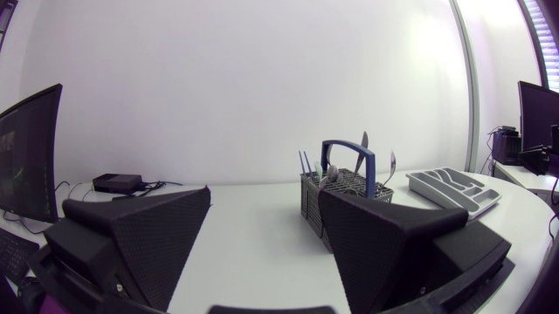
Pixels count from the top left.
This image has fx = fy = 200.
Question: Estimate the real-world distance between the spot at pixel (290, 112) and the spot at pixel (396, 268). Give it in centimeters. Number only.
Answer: 76.8

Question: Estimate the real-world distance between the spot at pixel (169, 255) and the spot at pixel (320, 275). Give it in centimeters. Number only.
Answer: 32.6

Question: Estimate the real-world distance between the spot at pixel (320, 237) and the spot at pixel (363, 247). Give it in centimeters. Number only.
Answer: 40.1

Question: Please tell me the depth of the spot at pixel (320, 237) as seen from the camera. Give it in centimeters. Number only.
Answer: 40.5

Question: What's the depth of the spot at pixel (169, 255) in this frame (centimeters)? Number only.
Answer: 6.1

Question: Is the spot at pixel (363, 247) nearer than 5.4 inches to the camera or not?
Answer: Yes.

